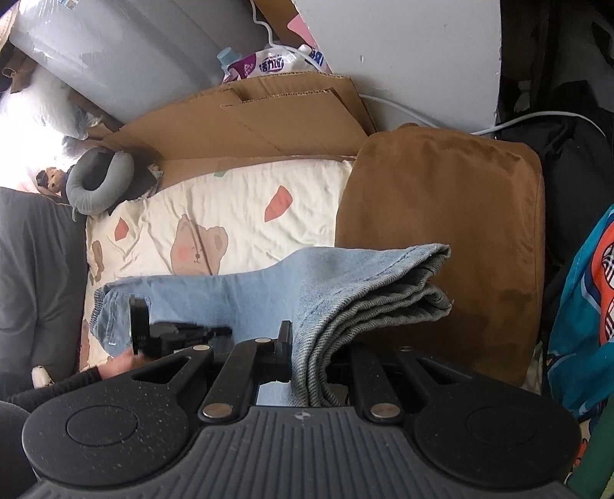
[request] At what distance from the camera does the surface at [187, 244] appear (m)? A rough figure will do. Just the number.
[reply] 0.66
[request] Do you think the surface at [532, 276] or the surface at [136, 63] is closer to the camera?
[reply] surface at [532, 276]
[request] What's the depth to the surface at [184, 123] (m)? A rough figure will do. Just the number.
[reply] 0.60
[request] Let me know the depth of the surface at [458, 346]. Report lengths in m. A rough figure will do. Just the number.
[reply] 0.30
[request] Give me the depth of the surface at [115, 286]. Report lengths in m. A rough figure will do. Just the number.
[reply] 0.69
